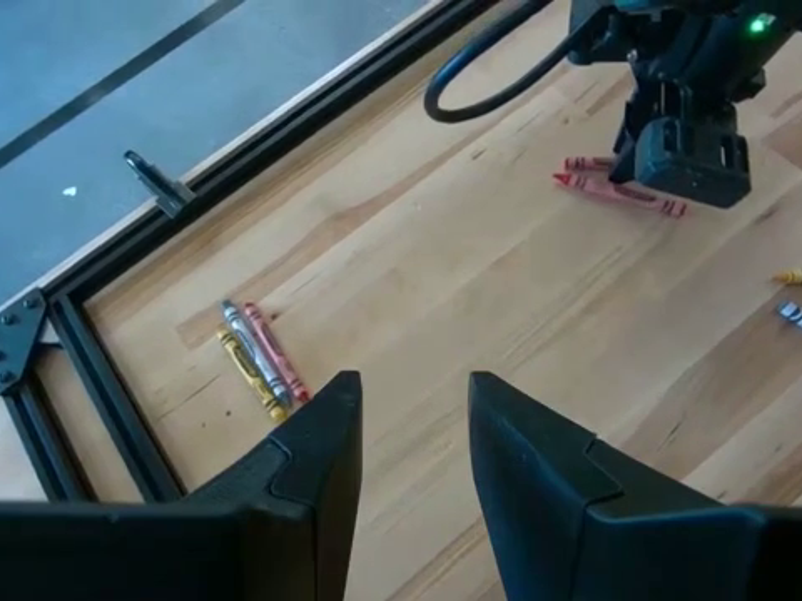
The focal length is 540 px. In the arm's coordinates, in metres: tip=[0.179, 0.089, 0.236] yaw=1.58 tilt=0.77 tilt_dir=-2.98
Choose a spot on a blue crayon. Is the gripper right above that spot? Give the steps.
Blue crayon: at (789, 309)
Where the gripper would land: (447, 494)
Offset right in the picture ≈ 0.222 m
Offset up in the picture ≈ 0.106 m
Picture right, in the arm's axes = (cos(yaw), sin(yaw)) = (cos(1.58), sin(1.58)) = (-0.009, 1.000)
Picture up, in the arm's axes = (-sin(yaw), cos(yaw)) = (-1.000, -0.009)
Move = offset right * picture right + offset up * picture up = 0.222 * (-0.009, 1.000) + 0.106 * (-1.000, -0.009) = (-0.108, 0.221) m
New position = tip + move = (0.179, 0.089) + (-0.108, 0.221) = (0.071, 0.310) m
Distance to move = sqrt((-0.108)^2 + 0.221^2) = 0.246 m
Lined up (within 0.02 m)? 0.246 >= 0.02, so no
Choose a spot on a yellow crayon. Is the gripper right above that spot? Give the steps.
Yellow crayon: at (228, 341)
Where the gripper would land: (447, 494)
Offset right in the picture ≈ -0.150 m
Offset up in the picture ≈ 0.106 m
Picture right, in the arm's axes = (cos(yaw), sin(yaw)) = (cos(1.58), sin(1.58)) = (-0.009, 1.000)
Picture up, in the arm's axes = (-sin(yaw), cos(yaw)) = (-1.000, -0.009)
Move = offset right * picture right + offset up * picture up = -0.150 * (-0.009, 1.000) + 0.106 * (-1.000, -0.009) = (-0.105, -0.151) m
New position = tip + move = (0.179, 0.089) + (-0.105, -0.151) = (0.074, -0.062) m
Distance to move = sqrt((-0.105)^2 + (-0.151)^2) = 0.184 m
Lined up (within 0.02 m)? 0.184 >= 0.02, so no
